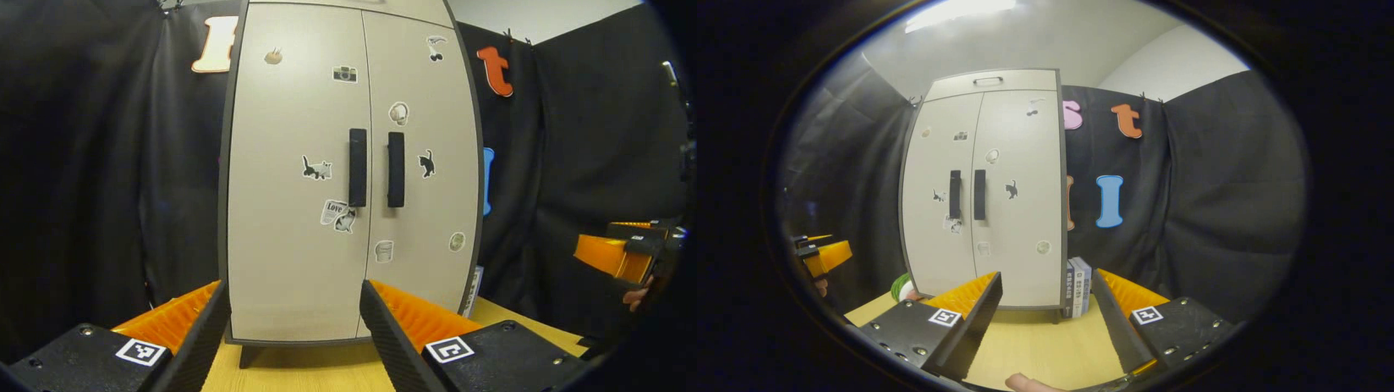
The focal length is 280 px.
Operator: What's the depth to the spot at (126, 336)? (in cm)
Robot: 6.1
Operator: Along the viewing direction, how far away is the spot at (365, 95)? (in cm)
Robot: 46.9
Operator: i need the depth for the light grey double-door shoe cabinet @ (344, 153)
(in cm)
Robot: 46.4
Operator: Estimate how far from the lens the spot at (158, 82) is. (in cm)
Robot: 69.2
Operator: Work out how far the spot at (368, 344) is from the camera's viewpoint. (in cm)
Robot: 64.1
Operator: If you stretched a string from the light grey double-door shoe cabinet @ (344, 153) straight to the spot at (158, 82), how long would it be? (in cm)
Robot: 77.3
